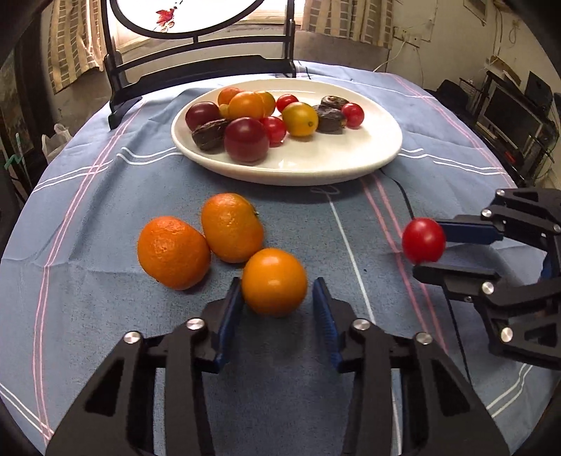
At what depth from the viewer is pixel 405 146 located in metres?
0.237

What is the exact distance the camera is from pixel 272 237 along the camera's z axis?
0.489 ft

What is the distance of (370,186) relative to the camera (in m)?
0.180

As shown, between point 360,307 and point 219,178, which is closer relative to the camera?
point 360,307

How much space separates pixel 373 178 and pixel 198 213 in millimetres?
157

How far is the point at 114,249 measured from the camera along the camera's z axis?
13.4 cm

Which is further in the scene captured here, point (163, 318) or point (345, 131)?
point (345, 131)

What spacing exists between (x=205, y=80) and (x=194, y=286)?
17.14 inches

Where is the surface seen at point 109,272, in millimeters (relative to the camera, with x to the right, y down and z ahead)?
(-125, 31, 122)

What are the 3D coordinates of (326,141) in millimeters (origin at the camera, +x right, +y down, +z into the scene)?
(53, -96, 214)

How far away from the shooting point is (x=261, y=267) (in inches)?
4.11

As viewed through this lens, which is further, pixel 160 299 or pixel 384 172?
pixel 384 172

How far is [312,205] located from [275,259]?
74 millimetres

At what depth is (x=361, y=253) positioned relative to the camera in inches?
5.65

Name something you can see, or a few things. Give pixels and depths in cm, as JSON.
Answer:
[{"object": "desk", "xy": [105, 175], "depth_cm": 16.9}, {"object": "plate", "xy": [350, 154], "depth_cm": 20.2}]

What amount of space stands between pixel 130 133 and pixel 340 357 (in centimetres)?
34.9

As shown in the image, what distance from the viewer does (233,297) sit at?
0.328ft

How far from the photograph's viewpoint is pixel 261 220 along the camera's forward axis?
0.157 meters
